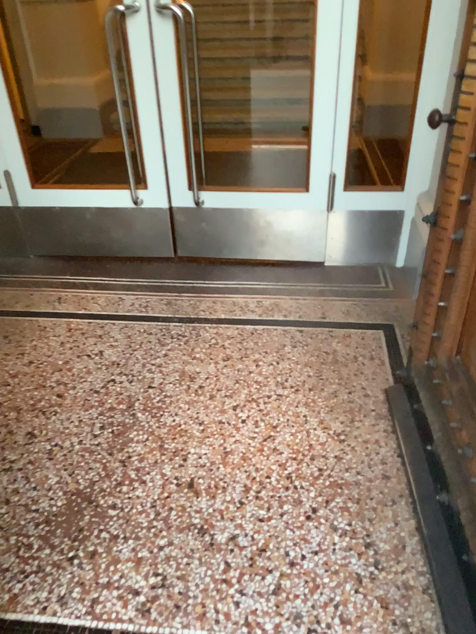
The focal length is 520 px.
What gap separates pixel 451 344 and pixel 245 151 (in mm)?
3478

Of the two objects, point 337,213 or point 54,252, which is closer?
point 337,213

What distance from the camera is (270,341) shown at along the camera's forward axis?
2.32 metres

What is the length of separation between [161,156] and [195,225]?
0.41 m

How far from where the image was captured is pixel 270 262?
2910mm

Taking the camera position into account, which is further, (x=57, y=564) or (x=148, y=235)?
(x=148, y=235)

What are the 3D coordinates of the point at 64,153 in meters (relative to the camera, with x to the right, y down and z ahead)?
(-1.57, -1.42, 4.75)

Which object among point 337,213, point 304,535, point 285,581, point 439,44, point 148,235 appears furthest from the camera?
point 148,235

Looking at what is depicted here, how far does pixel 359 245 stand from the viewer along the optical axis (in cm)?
281

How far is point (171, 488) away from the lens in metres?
1.69

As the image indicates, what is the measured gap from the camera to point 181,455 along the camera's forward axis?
180 cm

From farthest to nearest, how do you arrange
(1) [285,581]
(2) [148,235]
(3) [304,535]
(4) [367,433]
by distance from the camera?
(2) [148,235], (4) [367,433], (3) [304,535], (1) [285,581]

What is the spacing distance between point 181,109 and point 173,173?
0.32 metres

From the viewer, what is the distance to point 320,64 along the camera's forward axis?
2359 mm

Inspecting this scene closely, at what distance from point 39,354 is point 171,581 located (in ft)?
4.05

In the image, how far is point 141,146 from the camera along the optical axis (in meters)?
2.64

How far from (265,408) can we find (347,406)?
307mm

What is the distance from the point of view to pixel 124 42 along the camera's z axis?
2.38 metres

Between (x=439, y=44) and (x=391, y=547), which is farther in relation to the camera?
(x=439, y=44)

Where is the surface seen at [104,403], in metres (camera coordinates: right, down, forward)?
(-0.51, 0.36, 2.02)

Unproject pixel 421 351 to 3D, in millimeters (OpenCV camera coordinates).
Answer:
(581, 131, 1647)

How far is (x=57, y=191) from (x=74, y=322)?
80 cm

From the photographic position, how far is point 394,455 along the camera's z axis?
5.77 feet
